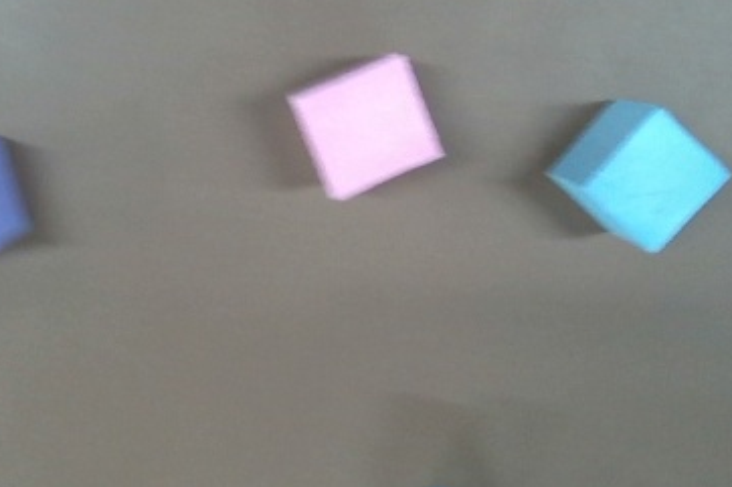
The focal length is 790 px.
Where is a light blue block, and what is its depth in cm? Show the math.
Pixel: (637, 170)
Edges: (590, 126), (688, 219)
Size in pixels = sqrt((688 - 590)**2 + (219 - 126)**2) = 135 px
Actual size ~ 8.0 cm
Depth = focal length * actual size / size in pixels = 790 * 8.0 / 135 = 46.8 cm
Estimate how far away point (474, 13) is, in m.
0.472
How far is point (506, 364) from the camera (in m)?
0.523
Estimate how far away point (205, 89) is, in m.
0.476
